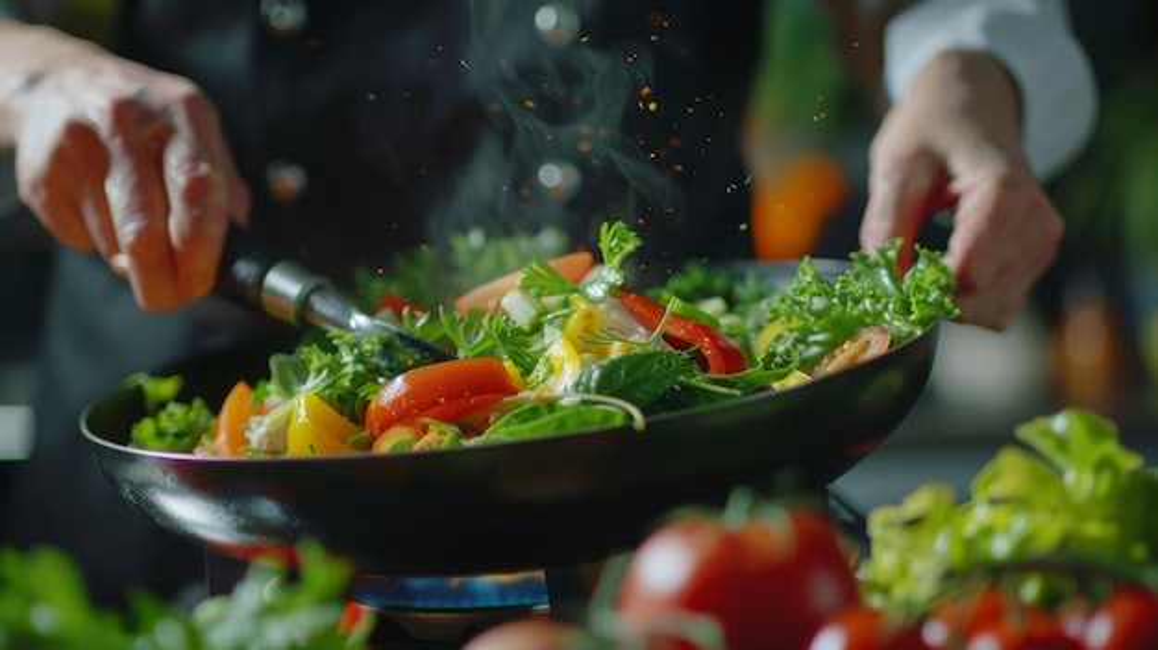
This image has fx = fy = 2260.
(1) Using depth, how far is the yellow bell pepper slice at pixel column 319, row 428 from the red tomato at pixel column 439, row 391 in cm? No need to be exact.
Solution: 6 cm
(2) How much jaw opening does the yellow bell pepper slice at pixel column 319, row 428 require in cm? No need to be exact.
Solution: 3 cm
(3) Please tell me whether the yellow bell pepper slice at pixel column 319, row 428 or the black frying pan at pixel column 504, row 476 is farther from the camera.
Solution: the yellow bell pepper slice
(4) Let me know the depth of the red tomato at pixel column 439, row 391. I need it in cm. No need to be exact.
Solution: 82 cm
